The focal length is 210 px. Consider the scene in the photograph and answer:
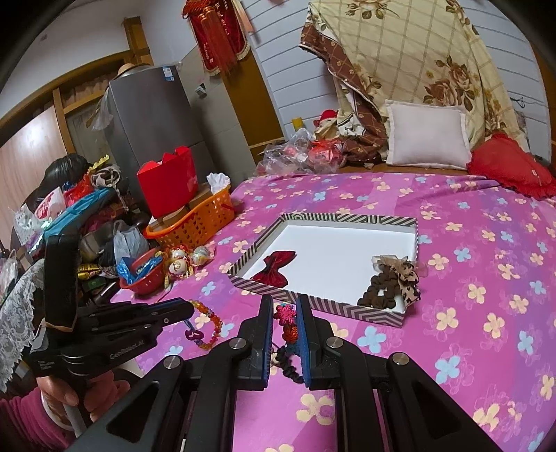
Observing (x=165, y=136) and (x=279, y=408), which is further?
(x=165, y=136)

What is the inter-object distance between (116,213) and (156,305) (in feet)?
3.933

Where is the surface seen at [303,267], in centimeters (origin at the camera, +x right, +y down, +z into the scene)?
(4.6, 3.9, 41.0)

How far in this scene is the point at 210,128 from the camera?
1.586 m

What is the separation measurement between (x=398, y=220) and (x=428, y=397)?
0.402 m

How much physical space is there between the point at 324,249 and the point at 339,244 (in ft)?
0.109

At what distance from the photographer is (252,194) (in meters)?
0.835

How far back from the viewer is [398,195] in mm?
502

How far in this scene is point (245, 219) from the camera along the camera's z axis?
27.54 inches

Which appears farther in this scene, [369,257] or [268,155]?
[268,155]

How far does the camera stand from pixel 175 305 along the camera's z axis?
194 millimetres

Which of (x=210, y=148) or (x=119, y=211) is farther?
(x=210, y=148)

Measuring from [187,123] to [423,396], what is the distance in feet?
5.492

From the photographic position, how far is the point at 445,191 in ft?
1.408

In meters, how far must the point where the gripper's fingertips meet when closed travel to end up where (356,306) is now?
0.167

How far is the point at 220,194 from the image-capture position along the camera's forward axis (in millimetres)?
658

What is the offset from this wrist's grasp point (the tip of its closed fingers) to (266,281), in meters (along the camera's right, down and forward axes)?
(-0.026, 0.027, 0.259)

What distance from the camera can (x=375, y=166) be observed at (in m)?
0.851

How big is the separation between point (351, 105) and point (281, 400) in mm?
1116

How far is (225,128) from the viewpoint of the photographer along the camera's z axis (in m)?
1.509

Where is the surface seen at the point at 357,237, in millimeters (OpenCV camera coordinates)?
(161, -20, 426)

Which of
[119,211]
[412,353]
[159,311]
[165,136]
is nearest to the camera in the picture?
[159,311]

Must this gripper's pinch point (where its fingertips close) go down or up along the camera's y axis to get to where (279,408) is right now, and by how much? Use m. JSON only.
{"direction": "down", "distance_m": 0.160}

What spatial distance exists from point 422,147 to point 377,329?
0.828 m

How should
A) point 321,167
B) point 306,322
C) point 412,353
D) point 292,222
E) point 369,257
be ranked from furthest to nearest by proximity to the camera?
point 321,167 > point 292,222 > point 369,257 > point 412,353 > point 306,322

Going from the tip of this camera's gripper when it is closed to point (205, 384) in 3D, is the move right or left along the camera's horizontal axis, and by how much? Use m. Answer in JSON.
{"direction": "left", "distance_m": 0.024}

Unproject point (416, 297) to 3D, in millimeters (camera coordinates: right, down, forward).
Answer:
(164, 60, 214)
